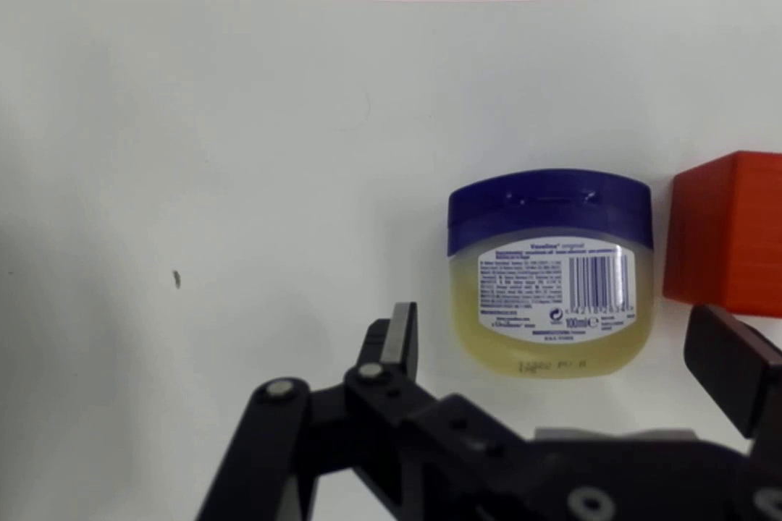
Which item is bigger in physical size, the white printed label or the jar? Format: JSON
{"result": "jar"}
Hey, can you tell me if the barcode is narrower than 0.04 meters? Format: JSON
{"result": true}
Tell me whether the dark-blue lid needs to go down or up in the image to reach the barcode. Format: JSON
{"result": "down"}
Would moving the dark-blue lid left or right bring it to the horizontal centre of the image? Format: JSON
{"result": "left"}
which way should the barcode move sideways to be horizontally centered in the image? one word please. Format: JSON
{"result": "left"}
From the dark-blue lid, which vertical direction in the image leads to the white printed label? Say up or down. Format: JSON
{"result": "down"}
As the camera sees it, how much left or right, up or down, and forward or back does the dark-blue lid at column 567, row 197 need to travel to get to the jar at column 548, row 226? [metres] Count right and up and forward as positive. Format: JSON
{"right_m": -0.006, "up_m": -0.009, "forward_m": 0.001}
